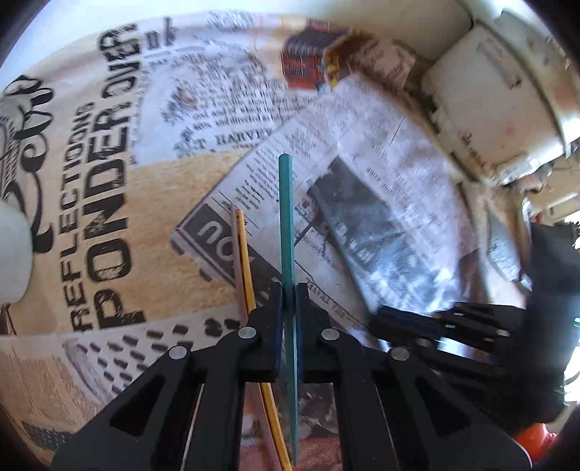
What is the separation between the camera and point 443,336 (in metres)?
0.121

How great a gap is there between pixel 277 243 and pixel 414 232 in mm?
142

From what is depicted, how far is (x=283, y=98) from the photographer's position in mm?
189

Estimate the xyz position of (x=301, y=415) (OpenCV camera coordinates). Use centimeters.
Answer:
(0.8, 14.0, 13.2)

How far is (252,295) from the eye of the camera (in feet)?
0.465

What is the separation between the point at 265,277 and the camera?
0.148m

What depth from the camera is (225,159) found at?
6.18 inches

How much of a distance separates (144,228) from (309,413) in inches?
7.24

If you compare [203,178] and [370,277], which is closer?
[203,178]

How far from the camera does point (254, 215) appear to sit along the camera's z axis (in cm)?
15.5

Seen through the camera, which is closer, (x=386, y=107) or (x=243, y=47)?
(x=243, y=47)

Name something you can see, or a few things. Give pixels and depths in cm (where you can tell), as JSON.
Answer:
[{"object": "skinny yellow stick", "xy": [246, 261], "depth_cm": 14.5}, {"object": "newspaper-print tablecloth", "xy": [107, 181], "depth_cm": 12.5}, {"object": "thin teal plastic stick", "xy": [286, 217]}]

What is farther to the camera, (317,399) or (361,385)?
(317,399)

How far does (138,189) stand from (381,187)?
20.7 cm

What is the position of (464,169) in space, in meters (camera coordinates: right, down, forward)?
(0.280, -0.105, 0.269)

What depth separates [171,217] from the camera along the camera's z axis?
0.137 metres

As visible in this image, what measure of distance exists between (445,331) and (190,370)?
161 mm

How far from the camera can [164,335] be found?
4.70 inches
